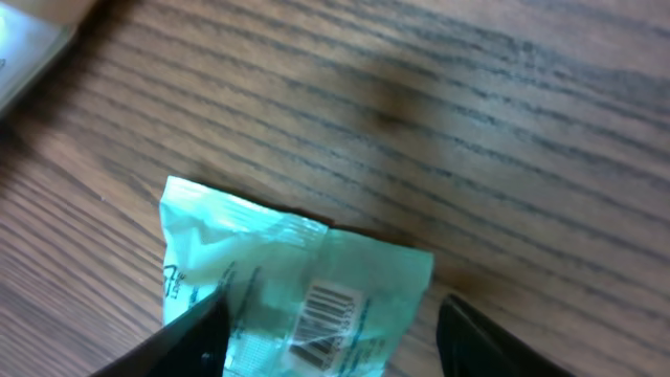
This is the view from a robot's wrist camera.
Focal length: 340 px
**Question:** What is the Euclidean distance between the spot at pixel <49, 206> and the spot at pixel <202, 295>?
(a) 5 cm
(b) 9 cm
**Answer:** (b) 9 cm

**Question:** Let me know the depth of the spot at pixel <304, 64>.
(a) 21 cm
(b) 11 cm
(c) 5 cm
(d) 43 cm
**Answer:** (b) 11 cm

**Question:** checking depth order, the spot at pixel <154, 194> or the spot at pixel <202, 295> nearer the camera?
(a) the spot at pixel <202, 295>
(b) the spot at pixel <154, 194>
**Answer:** (a) the spot at pixel <202, 295>

**Question:** What's the straight distance from the spot at pixel <154, 194> over to the spot at pixel <316, 297>?
(a) 7 cm
(b) 3 cm
**Answer:** (a) 7 cm

**Question:** Please compute the straight-line distance between the spot at pixel <280, 329> and the spot at pixel <304, 64>.
(a) 8 cm
(b) 5 cm
**Answer:** (a) 8 cm

